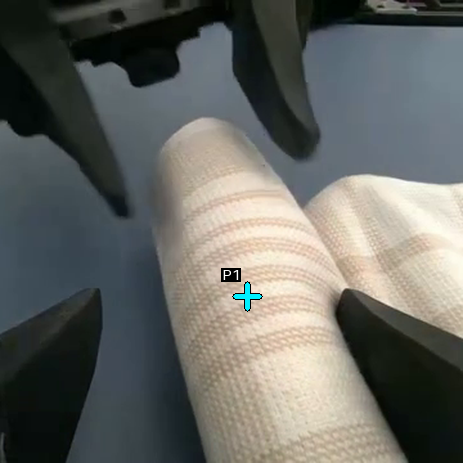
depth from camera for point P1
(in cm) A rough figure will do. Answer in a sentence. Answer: I'd estimate 10 cm.
